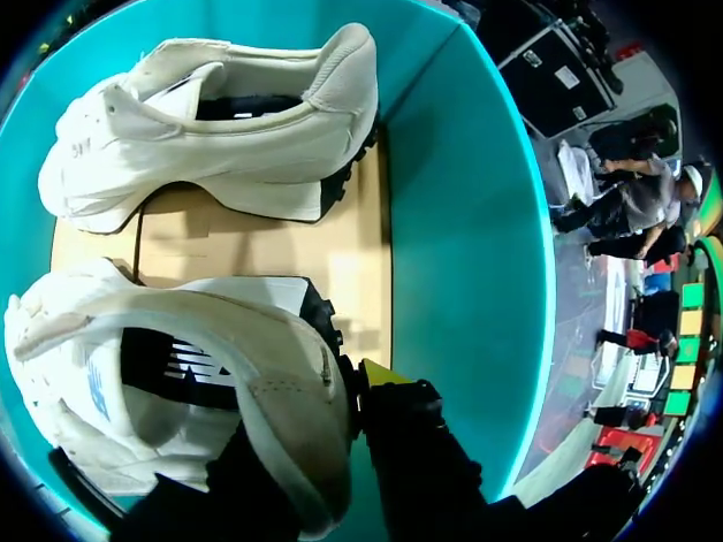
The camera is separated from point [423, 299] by 15.4 cm.
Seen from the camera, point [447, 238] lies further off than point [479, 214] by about 2.5 cm.
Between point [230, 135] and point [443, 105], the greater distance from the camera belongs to point [443, 105].
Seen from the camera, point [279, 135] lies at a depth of 8.8 cm.
